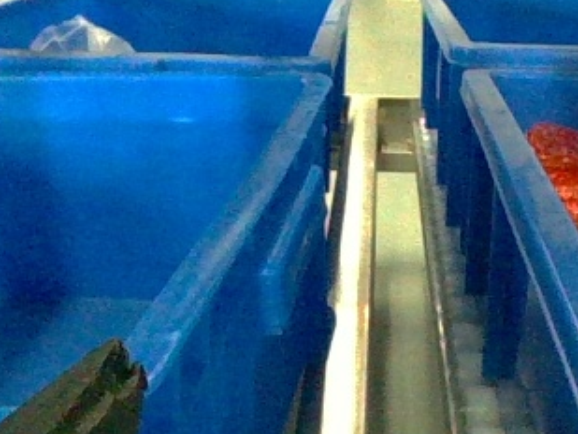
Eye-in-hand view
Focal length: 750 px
- Now determine: the spot at [318, 40] or the spot at [98, 296], which is farther from the camera? Use a full sentence.
- Seen from the camera, of the spot at [318, 40] and the spot at [98, 296] the further one is the spot at [318, 40].
- For my depth test, please say which of the spot at [552, 260] and the spot at [23, 324] is the farther object. Use a full sentence.
- Of the spot at [552, 260] and the spot at [23, 324], the more remote from the camera is the spot at [23, 324].
- Give the depth of the spot at [64, 195] relative to the camera. Use a full sentence.
- From where the picture was taken, the spot at [64, 195] is about 49.6 cm away.
